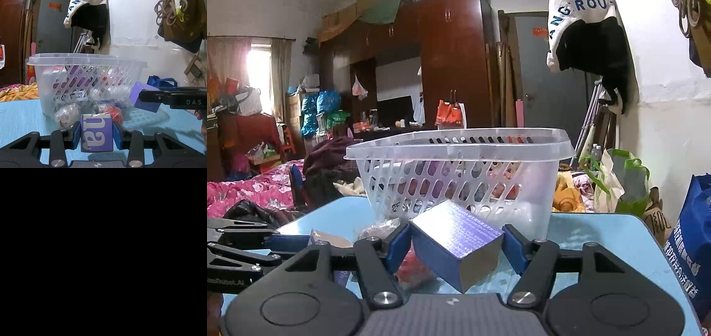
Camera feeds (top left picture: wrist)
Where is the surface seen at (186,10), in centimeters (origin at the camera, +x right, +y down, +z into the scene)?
(36.6, -32.9, 42.1)

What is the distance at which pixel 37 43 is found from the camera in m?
2.306

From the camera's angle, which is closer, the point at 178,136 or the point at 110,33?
the point at 178,136

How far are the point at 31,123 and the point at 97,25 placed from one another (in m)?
1.318

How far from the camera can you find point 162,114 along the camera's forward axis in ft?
1.077

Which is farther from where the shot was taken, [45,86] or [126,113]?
[126,113]

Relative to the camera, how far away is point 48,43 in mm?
2420

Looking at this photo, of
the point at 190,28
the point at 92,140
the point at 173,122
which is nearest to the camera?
the point at 92,140

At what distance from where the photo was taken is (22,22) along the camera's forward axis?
190.1cm

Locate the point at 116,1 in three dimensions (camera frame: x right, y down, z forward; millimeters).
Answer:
(156, -921, 1243)

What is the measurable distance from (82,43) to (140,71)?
1687mm

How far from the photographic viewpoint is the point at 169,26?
535mm

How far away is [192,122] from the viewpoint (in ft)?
0.971

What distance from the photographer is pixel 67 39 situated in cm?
262.2

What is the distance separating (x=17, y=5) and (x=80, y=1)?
1.446m

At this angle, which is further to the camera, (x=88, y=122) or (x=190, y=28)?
(x=190, y=28)

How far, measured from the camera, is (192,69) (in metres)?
0.615

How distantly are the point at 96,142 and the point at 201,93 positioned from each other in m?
0.143

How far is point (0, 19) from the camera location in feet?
5.054

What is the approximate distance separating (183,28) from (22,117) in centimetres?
67.5

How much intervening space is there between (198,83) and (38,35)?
2643 millimetres

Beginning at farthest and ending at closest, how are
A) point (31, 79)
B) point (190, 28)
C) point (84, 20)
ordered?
point (31, 79), point (84, 20), point (190, 28)

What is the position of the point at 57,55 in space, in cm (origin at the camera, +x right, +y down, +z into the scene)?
(-14.1, -8.9, 38.4)
